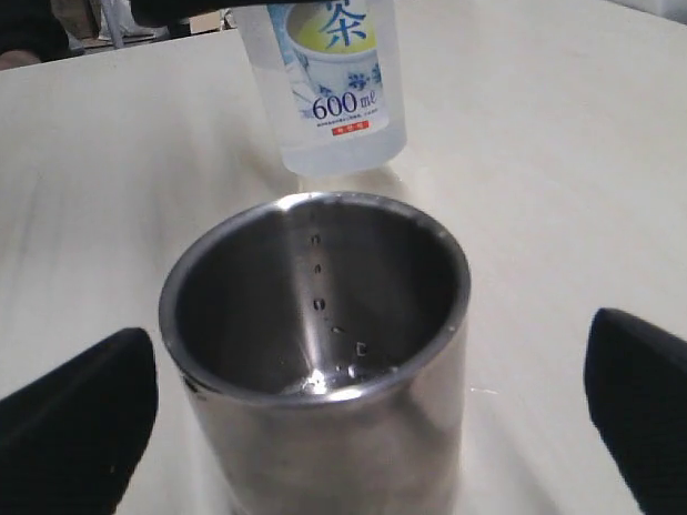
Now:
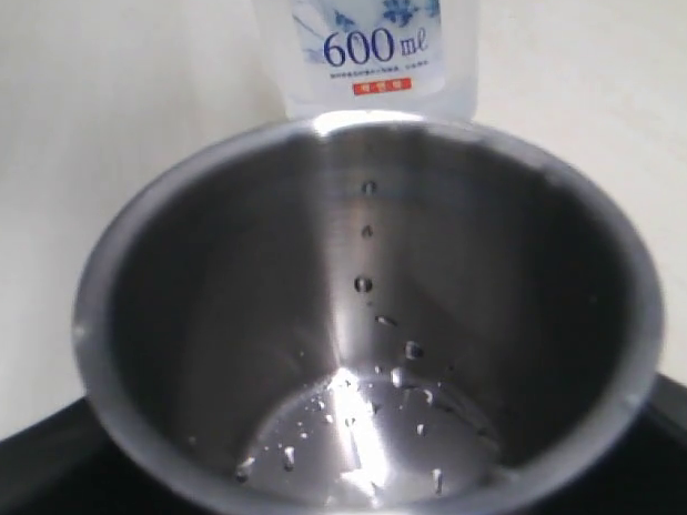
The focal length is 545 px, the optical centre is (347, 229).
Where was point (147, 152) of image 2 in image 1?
[171, 214]
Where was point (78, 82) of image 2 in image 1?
[104, 161]
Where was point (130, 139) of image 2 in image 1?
[155, 204]
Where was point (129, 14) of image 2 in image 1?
[137, 101]
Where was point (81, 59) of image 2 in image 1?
[103, 141]
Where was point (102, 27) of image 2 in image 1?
[116, 113]
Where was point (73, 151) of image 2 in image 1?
[110, 217]
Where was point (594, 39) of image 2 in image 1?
[521, 102]
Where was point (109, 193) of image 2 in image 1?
[145, 248]
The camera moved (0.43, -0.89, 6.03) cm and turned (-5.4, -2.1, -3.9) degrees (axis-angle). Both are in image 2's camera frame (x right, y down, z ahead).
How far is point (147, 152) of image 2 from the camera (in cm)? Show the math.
In image 1: (171, 214)
Lens distortion: small
Without the rotation = (171, 214) rotated by (5.4, 2.1, 3.9) degrees = (195, 152)
Disparity in x = 195 - 147 = 48 px
Pixels from centre = 195 - 347 = -152 px
Depth = (focal length · move right - pixels from centre · move ahead) / disparity = (545 · 0.43 - (-152) · 6.03) / 48 = (234.35 - (-916.56)) / 48 = 1150.91 / 48 = 24.0 cm
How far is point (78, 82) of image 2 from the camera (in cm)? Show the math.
In image 1: (104, 161)
Lens distortion: small
Without the rotation = (104, 161) rotated by (5.4, 2.1, 3.9) degrees = (130, 94)
Disparity in x = 130 - 78 = 52 px
Pixels from centre = 130 - 347 = -217 px
Depth = (focal length · move right - pixels from centre · move ahead) / disparity = (545 · 0.43 - (-217) · 6.03) / 52 = (234.35 - (-1308.51)) / 52 = 1542.86 / 52 = 29.7 cm
